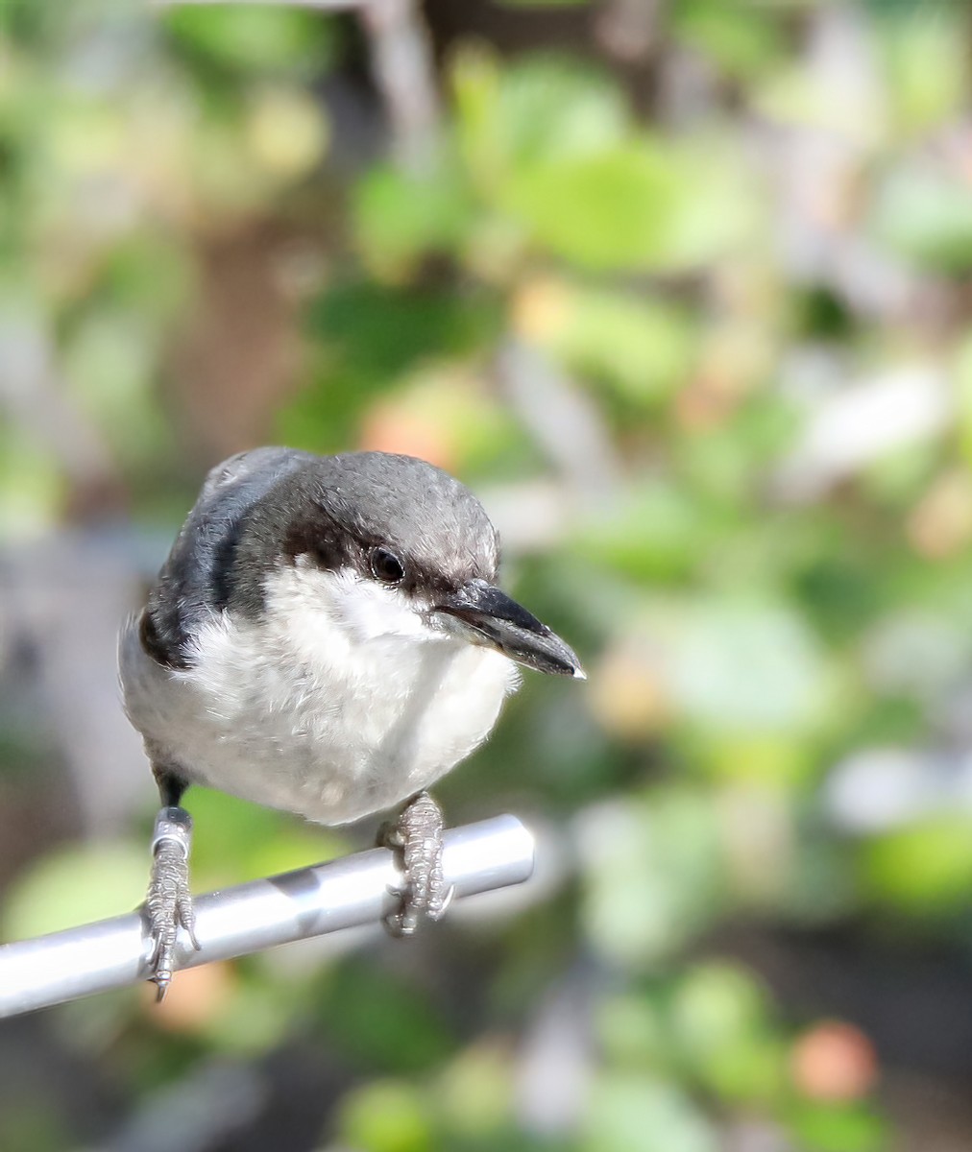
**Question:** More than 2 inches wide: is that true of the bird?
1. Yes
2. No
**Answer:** 2.

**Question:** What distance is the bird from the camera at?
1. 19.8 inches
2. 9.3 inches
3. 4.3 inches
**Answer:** 2.

